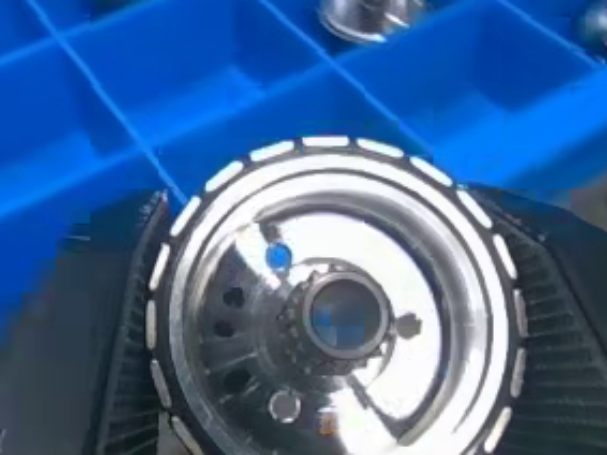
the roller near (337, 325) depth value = 9 cm
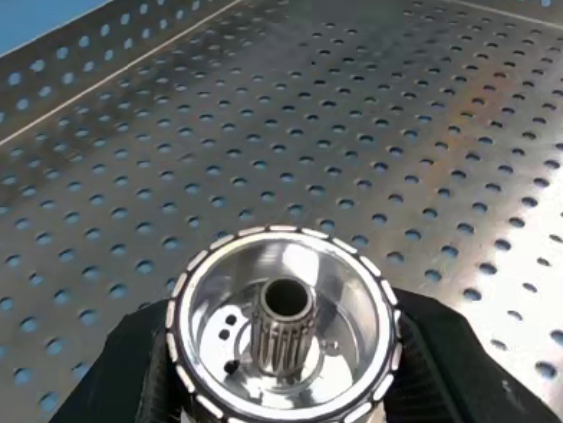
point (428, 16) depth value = 40 cm
